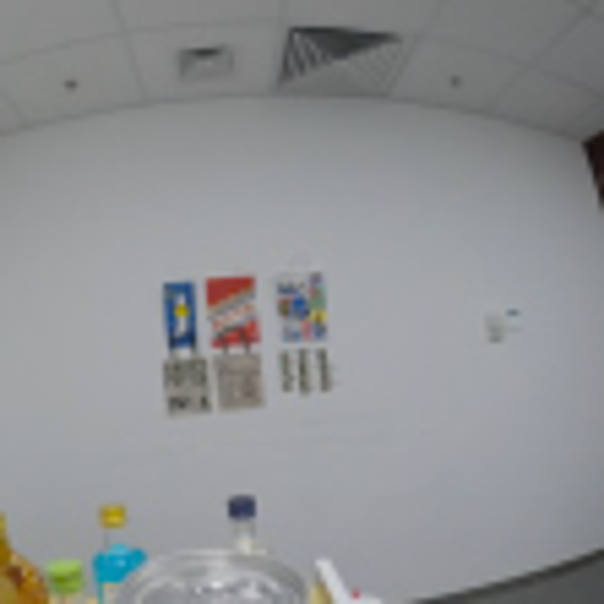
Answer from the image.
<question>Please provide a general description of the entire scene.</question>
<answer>The photo shows an indoor room with a large pale wall beneath a panelled ceiling. Several colourful and grey sheets are displayed on the wall. Along the bottom edge, the upper parts of several bottles and a clear container are visible.</answer>
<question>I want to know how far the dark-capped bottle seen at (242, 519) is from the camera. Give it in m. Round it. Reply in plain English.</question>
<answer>Somewhere near 0.3 metres.</answer>
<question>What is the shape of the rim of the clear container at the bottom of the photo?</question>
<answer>The rim of the clear container is round.</answer>
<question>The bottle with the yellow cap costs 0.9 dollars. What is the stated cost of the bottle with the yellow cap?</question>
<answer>0.9 dollars</answer>
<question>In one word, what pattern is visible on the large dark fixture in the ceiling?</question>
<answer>Striped</answer>
